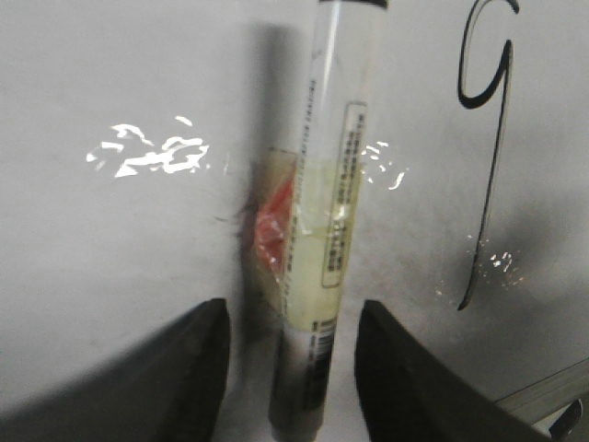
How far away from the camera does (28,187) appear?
10.3 cm

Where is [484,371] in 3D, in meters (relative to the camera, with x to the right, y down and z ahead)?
(0.088, 0.079, 0.214)

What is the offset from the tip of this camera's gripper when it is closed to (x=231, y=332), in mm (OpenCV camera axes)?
(-19, 6, 19)

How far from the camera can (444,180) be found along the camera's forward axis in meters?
0.17

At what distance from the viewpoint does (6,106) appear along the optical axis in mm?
98

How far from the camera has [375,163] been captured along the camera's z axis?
15.5 centimetres

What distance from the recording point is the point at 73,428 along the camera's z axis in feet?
0.20

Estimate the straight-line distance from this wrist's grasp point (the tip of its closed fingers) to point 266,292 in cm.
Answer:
1.9

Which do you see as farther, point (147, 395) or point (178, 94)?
point (178, 94)

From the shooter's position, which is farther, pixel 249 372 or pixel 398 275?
pixel 398 275

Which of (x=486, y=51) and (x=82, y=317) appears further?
(x=486, y=51)

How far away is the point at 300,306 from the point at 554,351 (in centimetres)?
20.2

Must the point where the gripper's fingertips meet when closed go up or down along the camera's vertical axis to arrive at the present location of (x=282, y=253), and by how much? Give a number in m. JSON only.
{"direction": "up", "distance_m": 0.020}

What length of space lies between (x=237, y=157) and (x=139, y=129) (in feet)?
0.09

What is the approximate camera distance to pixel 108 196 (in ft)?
0.37

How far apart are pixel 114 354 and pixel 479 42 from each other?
0.16 metres

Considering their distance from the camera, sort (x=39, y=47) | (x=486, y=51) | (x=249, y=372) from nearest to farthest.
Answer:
(x=39, y=47) < (x=249, y=372) < (x=486, y=51)

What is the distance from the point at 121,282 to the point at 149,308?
0.036ft

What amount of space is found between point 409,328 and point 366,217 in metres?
0.05

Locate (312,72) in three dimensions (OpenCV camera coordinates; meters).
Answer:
(0.004, -0.028, 0.099)

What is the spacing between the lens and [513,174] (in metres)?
0.20

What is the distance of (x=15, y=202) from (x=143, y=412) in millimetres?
62

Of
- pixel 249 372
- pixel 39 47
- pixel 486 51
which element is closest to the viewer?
pixel 39 47

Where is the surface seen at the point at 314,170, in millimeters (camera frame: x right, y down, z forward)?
(4, -7, 99)

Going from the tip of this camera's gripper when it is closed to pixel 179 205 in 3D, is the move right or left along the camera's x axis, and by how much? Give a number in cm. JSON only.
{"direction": "left", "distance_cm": 3.1}

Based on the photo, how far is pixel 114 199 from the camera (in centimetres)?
11.3

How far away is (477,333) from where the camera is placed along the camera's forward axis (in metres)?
0.20
